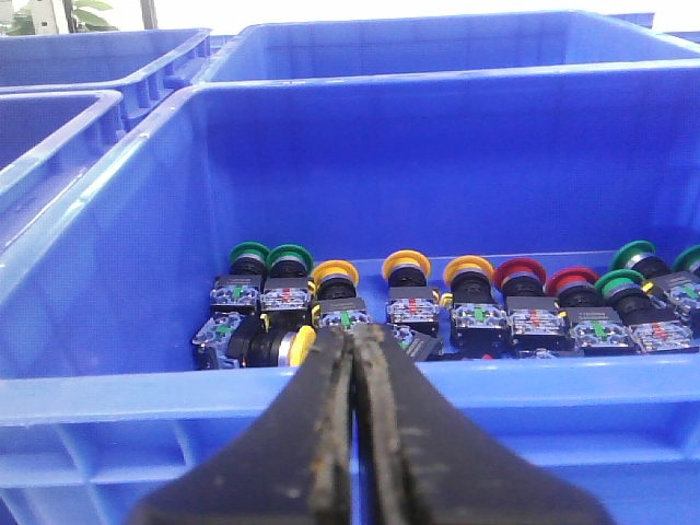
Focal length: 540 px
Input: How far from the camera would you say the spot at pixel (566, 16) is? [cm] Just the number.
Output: 65.9
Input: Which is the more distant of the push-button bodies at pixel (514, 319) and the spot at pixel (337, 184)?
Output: spot at pixel (337, 184)
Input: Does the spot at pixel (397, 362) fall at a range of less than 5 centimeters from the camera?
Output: Nope.
